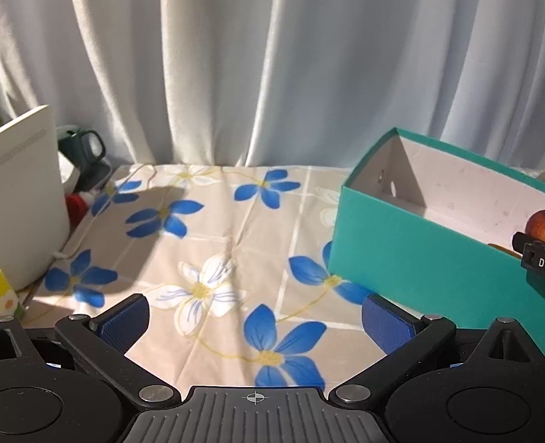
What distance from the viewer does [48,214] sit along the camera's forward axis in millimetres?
353

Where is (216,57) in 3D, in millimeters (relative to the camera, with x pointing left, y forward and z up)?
(76, 425, 230)

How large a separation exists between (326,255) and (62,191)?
0.357m

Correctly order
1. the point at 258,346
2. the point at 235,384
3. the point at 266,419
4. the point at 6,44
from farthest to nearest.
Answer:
the point at 6,44 → the point at 258,346 → the point at 235,384 → the point at 266,419

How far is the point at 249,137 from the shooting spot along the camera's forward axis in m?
0.515

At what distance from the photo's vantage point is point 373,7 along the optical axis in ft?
1.311

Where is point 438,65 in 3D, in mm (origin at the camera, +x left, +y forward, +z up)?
(-275, 455, 251)

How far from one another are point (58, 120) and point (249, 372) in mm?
519

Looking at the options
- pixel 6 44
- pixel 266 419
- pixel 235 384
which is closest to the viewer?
pixel 266 419

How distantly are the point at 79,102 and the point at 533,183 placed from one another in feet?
2.348

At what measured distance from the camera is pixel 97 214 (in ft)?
1.409

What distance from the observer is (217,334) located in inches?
11.69

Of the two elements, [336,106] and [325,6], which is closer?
[325,6]

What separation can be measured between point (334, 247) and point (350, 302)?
0.060 meters

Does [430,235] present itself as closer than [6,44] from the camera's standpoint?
Yes

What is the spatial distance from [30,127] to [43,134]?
0.024 metres

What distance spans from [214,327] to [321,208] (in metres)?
0.231

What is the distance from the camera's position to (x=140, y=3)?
38.7 centimetres

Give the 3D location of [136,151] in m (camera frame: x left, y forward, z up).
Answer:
(0.228, 0.519, 0.118)

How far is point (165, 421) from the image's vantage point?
0.052 meters

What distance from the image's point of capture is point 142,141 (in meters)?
0.520

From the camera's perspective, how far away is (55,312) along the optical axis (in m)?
0.295

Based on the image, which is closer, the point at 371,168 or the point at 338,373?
the point at 338,373
